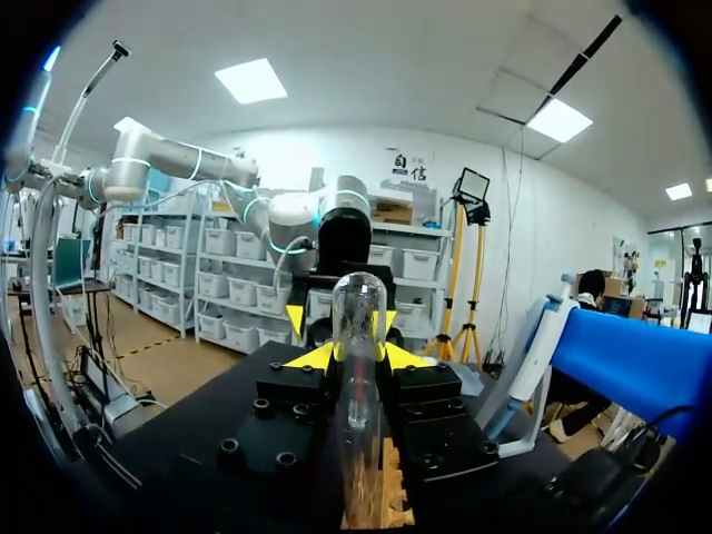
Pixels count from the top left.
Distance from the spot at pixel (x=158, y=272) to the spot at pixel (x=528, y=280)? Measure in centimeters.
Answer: 430.7 centimeters
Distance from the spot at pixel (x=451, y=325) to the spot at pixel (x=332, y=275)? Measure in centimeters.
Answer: 221.1 centimeters
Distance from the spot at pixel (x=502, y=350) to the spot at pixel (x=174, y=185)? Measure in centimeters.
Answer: 482.9 centimeters
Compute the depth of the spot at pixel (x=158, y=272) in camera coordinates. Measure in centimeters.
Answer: 201.0 centimeters
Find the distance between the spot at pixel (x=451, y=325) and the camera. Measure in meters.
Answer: 2.199 meters
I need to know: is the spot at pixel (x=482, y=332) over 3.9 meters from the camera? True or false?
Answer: False
